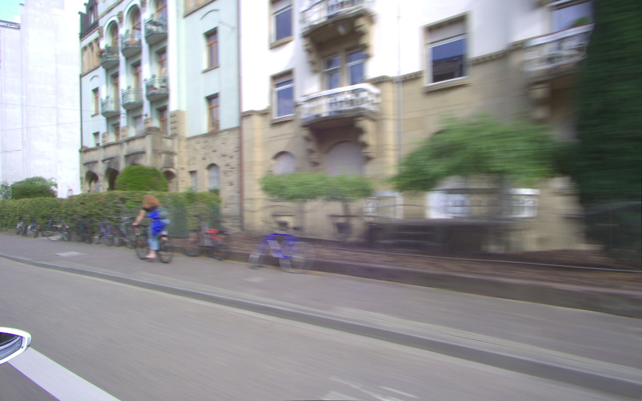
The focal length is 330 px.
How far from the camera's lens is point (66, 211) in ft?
48.2

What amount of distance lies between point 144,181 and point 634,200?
1495 cm

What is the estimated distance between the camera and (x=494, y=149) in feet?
17.8

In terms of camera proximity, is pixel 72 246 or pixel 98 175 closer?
pixel 72 246

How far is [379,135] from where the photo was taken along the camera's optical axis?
12.1 metres

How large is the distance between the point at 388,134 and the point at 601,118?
765 centimetres

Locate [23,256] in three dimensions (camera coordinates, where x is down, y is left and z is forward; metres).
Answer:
(1.46, 9.09, 10.02)

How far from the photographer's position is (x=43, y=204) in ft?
55.0

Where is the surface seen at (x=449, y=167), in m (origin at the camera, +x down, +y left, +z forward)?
(-0.66, -2.29, 5.86)

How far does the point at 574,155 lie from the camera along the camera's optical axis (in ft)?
16.5

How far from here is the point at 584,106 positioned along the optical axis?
15.9 ft

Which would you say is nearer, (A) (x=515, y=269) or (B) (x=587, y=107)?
(B) (x=587, y=107)

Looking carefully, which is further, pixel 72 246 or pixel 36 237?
pixel 36 237

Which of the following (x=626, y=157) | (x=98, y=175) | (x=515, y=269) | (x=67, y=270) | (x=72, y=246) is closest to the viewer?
(x=626, y=157)

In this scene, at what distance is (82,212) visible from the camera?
537 inches

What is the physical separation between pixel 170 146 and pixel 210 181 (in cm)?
317

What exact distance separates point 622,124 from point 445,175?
8.10 ft

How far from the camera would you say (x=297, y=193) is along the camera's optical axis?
8.75 metres

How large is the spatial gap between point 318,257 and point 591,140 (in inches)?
202

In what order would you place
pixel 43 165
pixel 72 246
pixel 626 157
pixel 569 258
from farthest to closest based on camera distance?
1. pixel 43 165
2. pixel 72 246
3. pixel 569 258
4. pixel 626 157

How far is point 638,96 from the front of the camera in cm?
431

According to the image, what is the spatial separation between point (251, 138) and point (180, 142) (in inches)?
226

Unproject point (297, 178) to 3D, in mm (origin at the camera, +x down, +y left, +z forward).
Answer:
(-762, 688, 9427)
